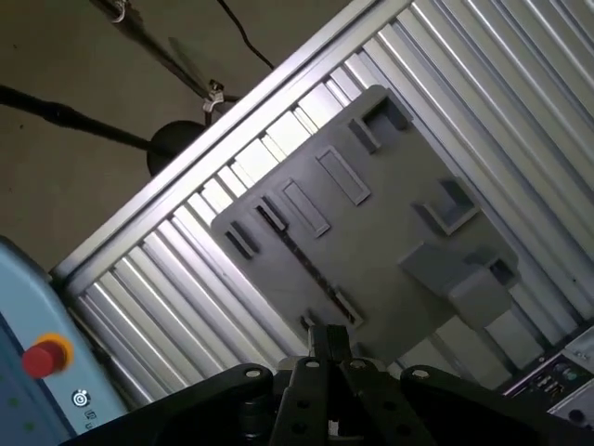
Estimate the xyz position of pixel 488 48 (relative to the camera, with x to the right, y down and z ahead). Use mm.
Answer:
(174, -162, 331)

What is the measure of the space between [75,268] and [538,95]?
1.549 feet

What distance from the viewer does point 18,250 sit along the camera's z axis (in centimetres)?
33.1

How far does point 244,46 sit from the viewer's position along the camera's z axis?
1089 millimetres

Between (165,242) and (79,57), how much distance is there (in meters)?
1.079

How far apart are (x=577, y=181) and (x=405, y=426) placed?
35.9 centimetres

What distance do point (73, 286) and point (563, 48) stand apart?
20.30 inches

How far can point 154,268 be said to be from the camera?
0.361m

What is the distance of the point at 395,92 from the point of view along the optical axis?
339mm

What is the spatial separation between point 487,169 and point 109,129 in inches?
26.97

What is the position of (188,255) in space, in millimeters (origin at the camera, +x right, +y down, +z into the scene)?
(-106, 27, 359)

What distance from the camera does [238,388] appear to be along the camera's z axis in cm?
10.2

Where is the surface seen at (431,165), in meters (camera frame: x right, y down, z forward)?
(0.122, -0.056, 0.335)

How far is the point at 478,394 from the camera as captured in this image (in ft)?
0.334

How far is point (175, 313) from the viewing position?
1.195 ft

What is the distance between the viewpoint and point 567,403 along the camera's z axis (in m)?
0.295

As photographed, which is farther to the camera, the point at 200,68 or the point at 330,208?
the point at 200,68

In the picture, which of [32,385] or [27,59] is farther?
[27,59]

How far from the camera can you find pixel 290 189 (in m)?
0.334

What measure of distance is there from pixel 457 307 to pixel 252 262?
0.193 meters
